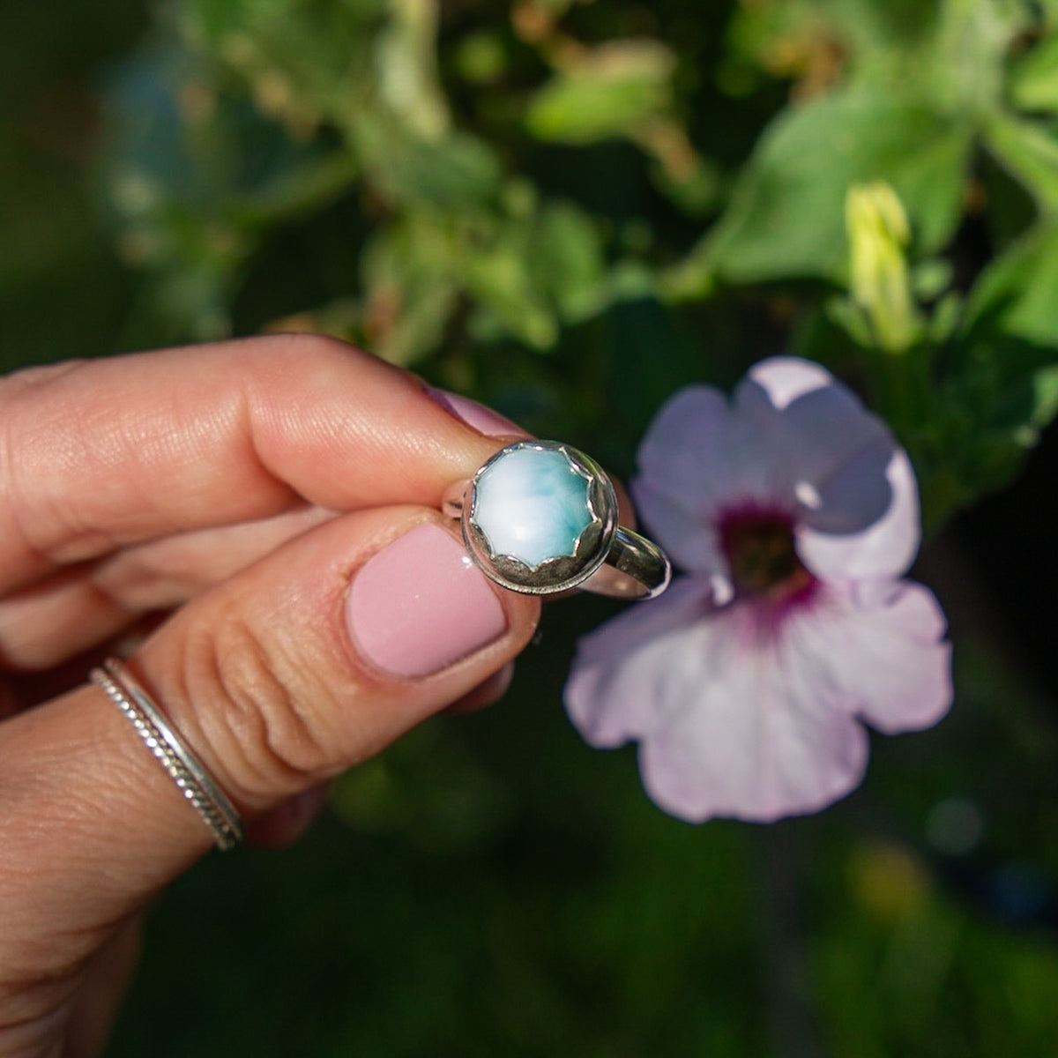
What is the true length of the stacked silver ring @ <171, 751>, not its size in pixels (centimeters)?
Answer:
2.1 cm.
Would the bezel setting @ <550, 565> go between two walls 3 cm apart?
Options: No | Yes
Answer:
Yes
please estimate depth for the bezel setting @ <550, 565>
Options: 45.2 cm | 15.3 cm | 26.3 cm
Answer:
15.3 cm
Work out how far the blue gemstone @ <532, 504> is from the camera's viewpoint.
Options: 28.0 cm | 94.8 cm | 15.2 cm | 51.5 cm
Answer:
15.2 cm
